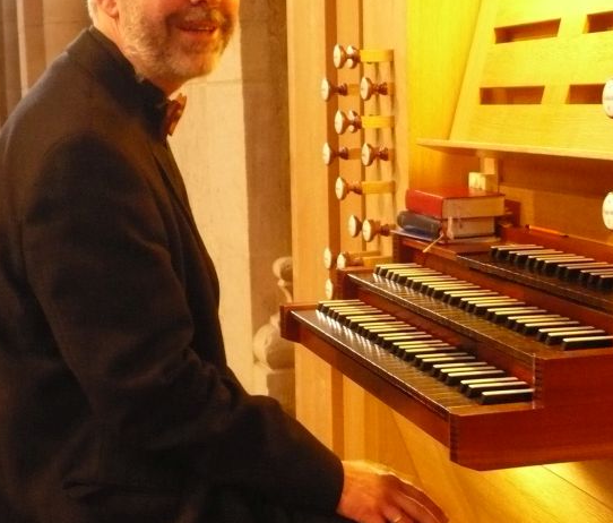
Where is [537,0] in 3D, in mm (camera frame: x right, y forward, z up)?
(498, 2695, 561)

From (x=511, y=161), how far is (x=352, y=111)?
640 mm

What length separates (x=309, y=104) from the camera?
3.66m

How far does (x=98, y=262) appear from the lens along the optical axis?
167 centimetres

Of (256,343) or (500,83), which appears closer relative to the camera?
(500,83)

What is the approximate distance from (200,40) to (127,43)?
115 mm

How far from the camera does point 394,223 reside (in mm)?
3162

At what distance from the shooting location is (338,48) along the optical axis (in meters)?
3.15

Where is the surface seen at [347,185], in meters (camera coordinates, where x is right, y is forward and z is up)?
(0.11, 3.24, 0.20)

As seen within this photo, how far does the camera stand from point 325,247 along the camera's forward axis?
3639mm

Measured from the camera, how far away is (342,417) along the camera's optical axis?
3.62 metres

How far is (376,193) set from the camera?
10.5ft

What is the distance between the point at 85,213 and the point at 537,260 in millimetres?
991

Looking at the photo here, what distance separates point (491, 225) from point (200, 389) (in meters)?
1.14

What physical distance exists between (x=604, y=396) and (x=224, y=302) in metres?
3.25

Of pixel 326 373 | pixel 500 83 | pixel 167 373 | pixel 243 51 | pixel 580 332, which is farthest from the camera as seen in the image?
pixel 243 51

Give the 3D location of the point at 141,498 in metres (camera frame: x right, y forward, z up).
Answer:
(-0.23, 1.75, -0.33)

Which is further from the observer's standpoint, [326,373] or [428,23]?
[326,373]

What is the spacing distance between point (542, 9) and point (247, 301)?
7.72 ft

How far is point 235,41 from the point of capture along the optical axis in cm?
463

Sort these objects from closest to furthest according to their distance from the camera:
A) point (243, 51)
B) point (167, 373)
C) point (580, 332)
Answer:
point (167, 373) → point (580, 332) → point (243, 51)

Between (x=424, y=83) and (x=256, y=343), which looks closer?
(x=424, y=83)

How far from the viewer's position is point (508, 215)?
2.73 metres
